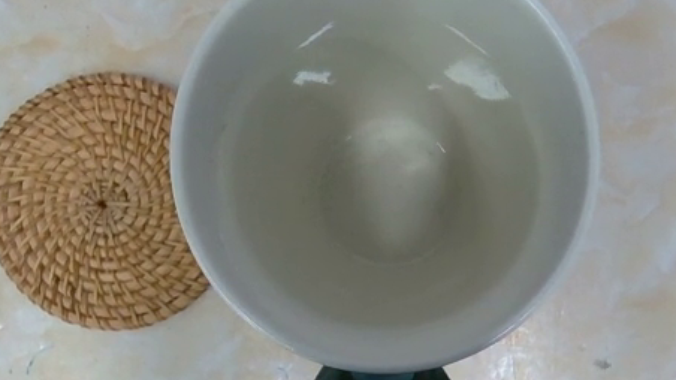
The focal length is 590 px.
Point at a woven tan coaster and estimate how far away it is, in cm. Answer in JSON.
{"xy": [84, 231], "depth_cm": 24.3}
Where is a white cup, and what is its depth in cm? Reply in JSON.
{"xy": [453, 103], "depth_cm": 13.4}
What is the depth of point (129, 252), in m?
0.245
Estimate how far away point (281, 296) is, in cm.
11.6
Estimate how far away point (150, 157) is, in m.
0.242
